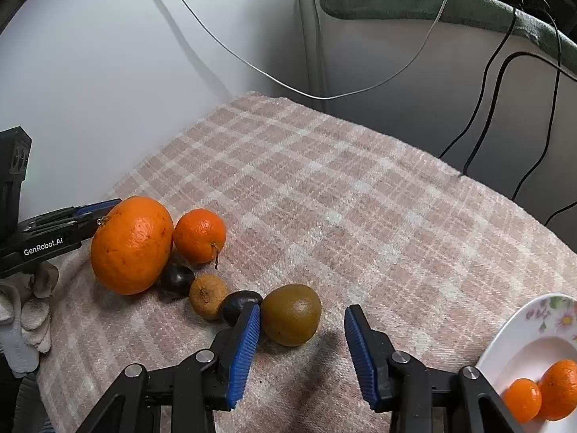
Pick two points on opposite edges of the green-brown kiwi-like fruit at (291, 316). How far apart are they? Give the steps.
Real span ≈ 3.4 cm
Edge pixels: (291, 283), (291, 347)
Apparent span = 347 - 283 = 64 px
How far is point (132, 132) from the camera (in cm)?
23.6
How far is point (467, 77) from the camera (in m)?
0.205
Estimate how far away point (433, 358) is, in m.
0.117
